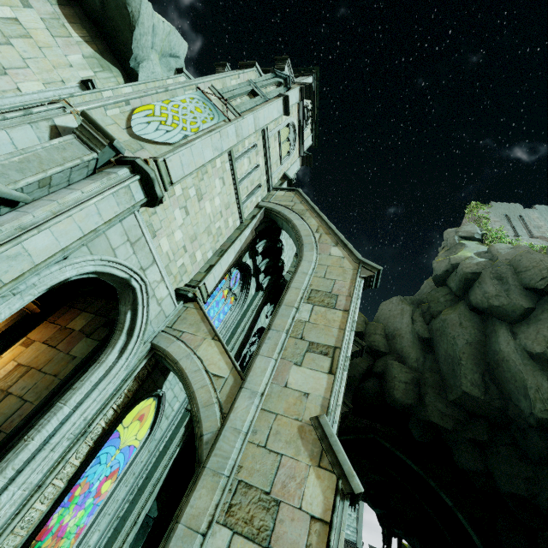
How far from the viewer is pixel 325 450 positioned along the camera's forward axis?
17.2 ft

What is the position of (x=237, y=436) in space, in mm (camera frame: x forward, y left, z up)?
(5551, 737, -3287)

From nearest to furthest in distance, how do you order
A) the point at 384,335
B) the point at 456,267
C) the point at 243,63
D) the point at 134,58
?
the point at 134,58
the point at 243,63
the point at 456,267
the point at 384,335

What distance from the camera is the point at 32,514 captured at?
17.0ft

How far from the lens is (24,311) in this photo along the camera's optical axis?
9320 mm

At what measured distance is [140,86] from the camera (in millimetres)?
12242

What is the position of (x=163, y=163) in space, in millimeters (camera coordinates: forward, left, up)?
(6949, 2791, 2812)

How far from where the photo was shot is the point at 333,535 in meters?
4.34

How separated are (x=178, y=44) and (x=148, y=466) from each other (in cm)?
1915

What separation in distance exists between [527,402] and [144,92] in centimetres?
1790

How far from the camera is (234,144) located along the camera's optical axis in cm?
998

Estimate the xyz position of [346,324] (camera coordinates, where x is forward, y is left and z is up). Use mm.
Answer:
(7496, -1979, -1394)

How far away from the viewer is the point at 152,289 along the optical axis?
7512 mm

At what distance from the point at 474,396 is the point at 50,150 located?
58.8 ft

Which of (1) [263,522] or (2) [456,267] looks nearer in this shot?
(1) [263,522]

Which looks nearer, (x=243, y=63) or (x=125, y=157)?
(x=125, y=157)

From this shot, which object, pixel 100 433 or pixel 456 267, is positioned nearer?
pixel 100 433

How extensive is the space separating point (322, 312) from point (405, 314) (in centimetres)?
1393

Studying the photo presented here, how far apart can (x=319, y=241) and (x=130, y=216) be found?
270 inches

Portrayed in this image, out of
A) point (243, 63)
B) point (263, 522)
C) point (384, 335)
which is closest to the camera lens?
point (263, 522)

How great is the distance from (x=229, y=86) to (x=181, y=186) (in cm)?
569

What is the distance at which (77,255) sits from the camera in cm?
543

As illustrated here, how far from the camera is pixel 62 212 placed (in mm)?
4914
